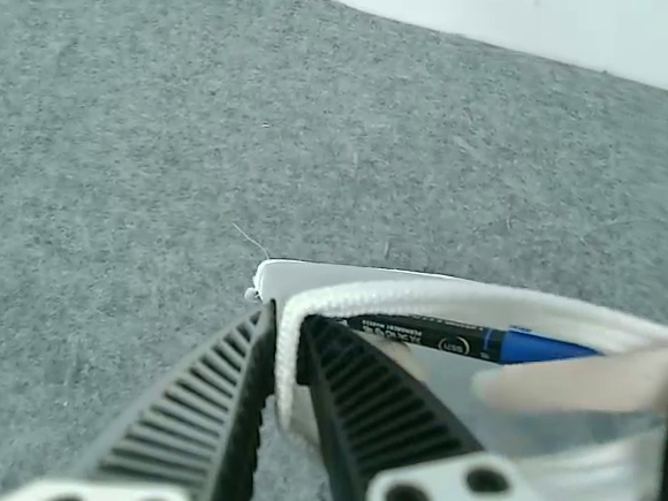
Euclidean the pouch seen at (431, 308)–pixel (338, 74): 284 mm.
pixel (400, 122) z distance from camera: 367 mm.
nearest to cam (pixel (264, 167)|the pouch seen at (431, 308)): The pouch seen at (431, 308).
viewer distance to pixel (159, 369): 273 mm.
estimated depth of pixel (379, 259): 315 mm.
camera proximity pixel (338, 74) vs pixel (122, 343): Pixel (122, 343).
